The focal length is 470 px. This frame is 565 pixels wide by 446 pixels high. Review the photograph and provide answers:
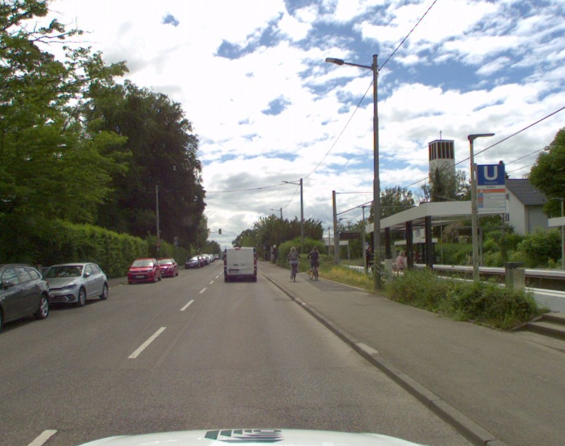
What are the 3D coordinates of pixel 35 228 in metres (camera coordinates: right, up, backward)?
(-9.01, -0.19, -16.19)

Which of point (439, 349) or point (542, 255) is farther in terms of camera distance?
point (542, 255)

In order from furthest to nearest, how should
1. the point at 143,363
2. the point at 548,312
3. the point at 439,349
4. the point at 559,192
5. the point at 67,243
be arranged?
the point at 559,192 > the point at 67,243 > the point at 548,312 > the point at 439,349 > the point at 143,363

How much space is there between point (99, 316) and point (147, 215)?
4824 centimetres

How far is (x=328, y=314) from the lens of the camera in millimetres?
11340

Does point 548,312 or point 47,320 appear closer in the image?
point 548,312

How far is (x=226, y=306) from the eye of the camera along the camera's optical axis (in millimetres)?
14041

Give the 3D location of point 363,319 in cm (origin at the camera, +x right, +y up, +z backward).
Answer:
(174, -213, -1052)

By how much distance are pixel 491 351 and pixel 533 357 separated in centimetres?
53

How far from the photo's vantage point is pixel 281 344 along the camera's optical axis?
8040mm

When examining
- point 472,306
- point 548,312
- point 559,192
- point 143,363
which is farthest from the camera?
point 559,192

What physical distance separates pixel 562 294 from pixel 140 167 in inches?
2084

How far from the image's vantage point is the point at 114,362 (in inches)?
262

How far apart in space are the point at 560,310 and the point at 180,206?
63.0 metres

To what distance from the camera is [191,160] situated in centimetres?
6661

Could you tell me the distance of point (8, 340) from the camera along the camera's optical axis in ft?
28.3

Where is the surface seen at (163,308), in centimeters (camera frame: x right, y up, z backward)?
(-358, -251, -1353)

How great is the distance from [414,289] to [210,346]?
7.72 m

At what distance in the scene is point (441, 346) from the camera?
7468 mm

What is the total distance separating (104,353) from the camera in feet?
23.8

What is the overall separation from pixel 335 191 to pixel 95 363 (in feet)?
107

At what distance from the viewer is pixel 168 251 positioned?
54.1 m

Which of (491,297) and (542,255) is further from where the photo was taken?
(542,255)
